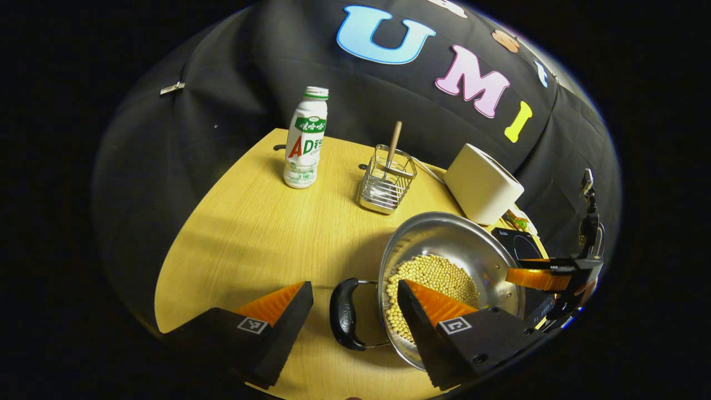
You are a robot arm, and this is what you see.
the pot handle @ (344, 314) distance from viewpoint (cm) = 10.6
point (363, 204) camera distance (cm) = 32.0
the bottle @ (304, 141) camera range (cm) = 24.4
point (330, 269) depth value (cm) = 21.7
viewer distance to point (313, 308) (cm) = 16.9
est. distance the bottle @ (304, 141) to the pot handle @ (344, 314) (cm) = 24.8
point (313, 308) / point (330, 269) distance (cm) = 6.4
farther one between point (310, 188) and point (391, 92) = point (391, 92)
